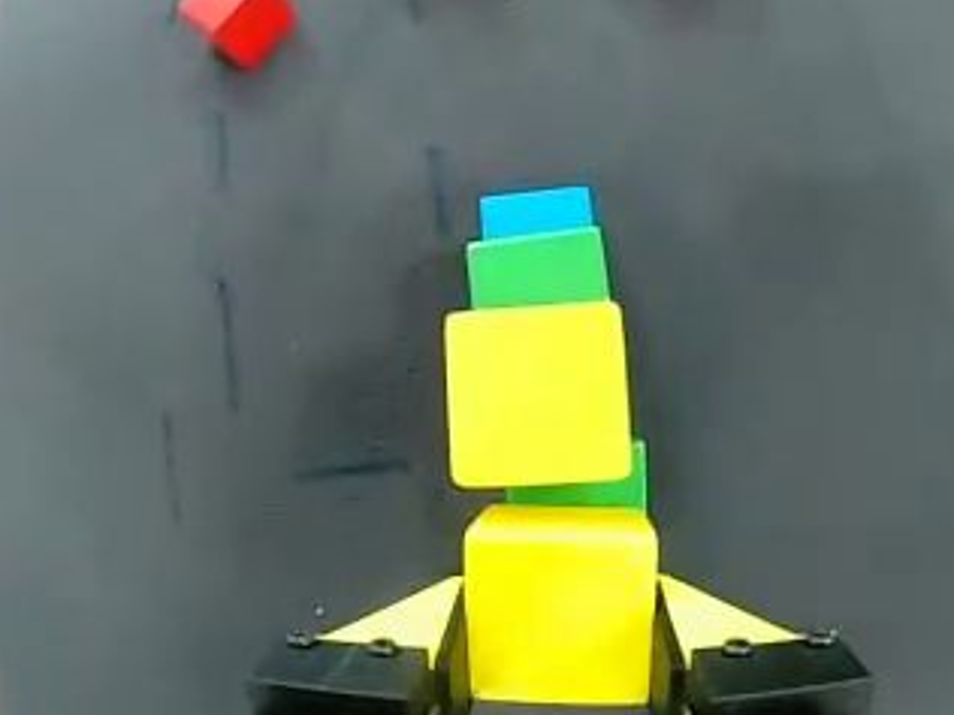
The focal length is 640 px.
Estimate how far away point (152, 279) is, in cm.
20.9
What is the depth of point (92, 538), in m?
0.199
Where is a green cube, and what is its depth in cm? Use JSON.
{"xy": [544, 270], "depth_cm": 14.0}
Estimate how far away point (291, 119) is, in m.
0.213
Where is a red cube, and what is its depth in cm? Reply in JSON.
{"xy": [236, 7], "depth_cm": 18.8}
